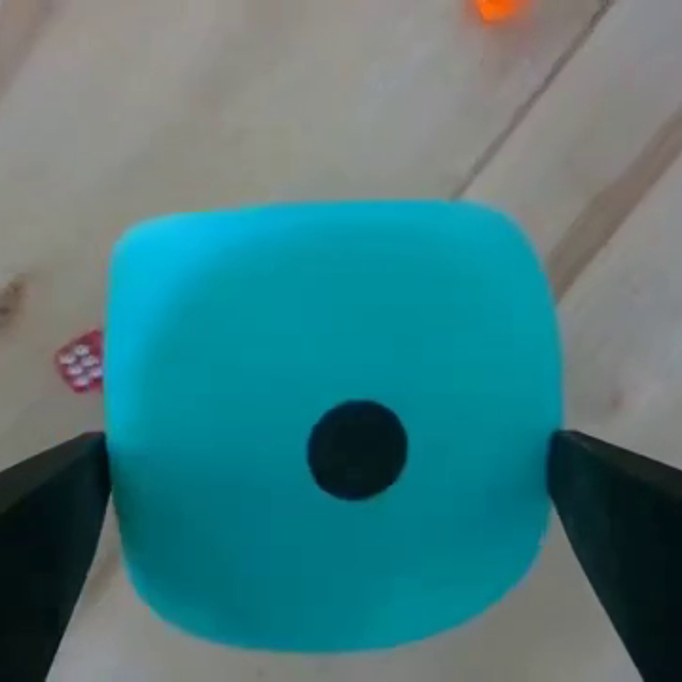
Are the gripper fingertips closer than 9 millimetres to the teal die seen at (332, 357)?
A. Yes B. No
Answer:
B.
